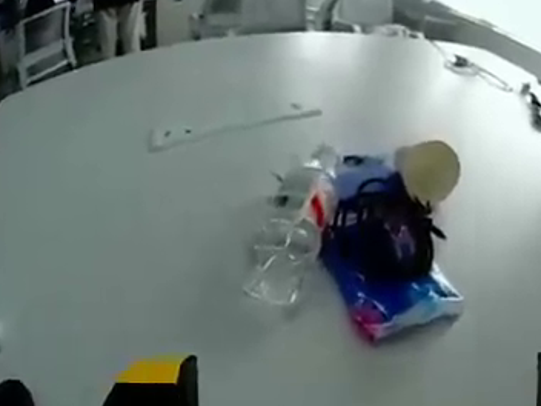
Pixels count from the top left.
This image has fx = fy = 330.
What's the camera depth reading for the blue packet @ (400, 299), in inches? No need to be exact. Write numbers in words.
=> Ten inches.
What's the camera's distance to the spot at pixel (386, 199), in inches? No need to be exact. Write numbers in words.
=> Thirteen inches.
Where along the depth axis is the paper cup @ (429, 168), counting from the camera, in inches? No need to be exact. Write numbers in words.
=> Thirteen inches.
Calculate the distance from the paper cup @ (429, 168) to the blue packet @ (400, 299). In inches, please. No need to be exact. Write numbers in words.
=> Six inches.
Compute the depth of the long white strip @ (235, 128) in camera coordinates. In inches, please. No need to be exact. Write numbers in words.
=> Twenty inches.
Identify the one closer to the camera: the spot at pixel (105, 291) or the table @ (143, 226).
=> The spot at pixel (105, 291).
